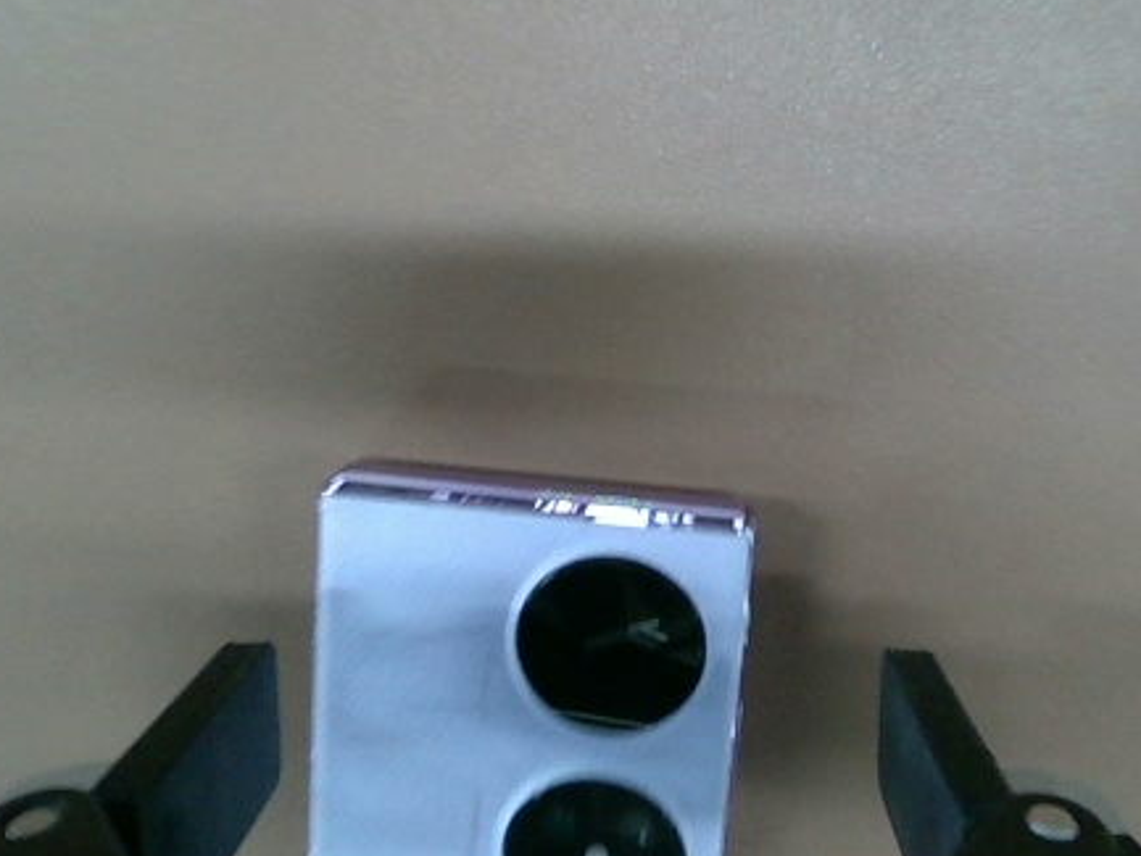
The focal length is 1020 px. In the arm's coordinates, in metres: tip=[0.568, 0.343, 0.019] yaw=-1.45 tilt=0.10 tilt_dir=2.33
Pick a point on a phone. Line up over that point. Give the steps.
Phone: at (528, 636)
Where the gripper would land: (587, 650)
Offset right in the image ≈ -0.010 m
Offset up in the image ≈ 0.002 m
Image right, in the arm's axes = (cos(yaw), sin(yaw)) = (cos(-1.45), sin(-1.45)) = (0.121, -0.993)
Image up, in the arm's axes = (-sin(yaw), cos(yaw)) = (0.993, 0.121)
Move = offset right · image right + offset up · image up = -0.010 · (0.121, -0.993) + 0.002 · (0.993, 0.121) = (0.001, 0.010) m
Goal = tip + move = (0.568, 0.343) + (0.001, 0.010) = (0.569, 0.353) m
Distance to move = √(0.001² + 0.010²) = 0.010 m
Already lined up (within 0.02 m)? 0.010 < 0.02, so yes
